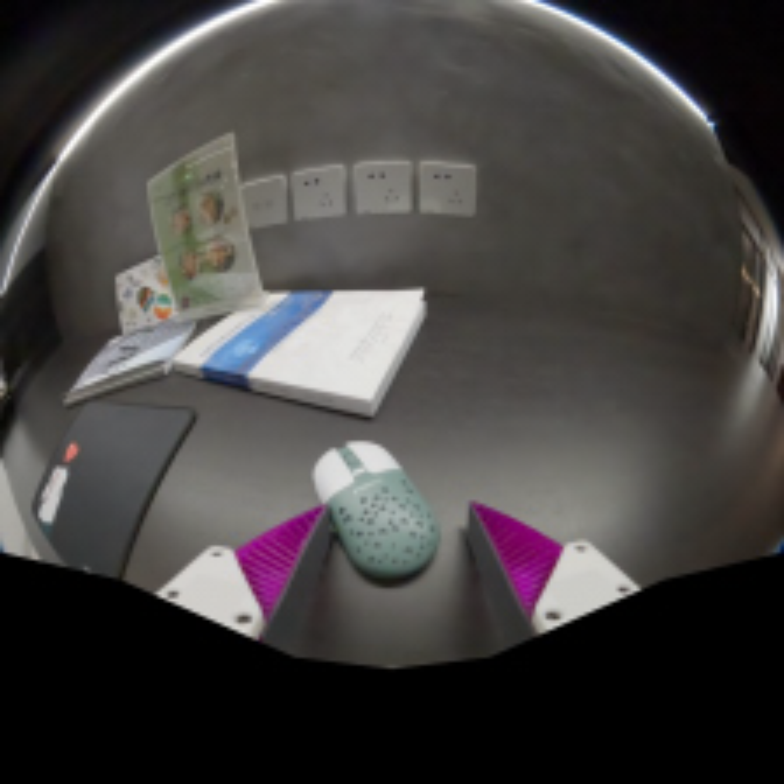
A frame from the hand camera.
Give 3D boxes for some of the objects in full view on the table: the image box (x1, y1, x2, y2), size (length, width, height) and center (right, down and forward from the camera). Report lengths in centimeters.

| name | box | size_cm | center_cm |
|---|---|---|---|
| green and white computer mouse | [315, 441, 441, 581] | [9.2, 5.2, 4.1] | [-1.2, 7.6, 18.1] |

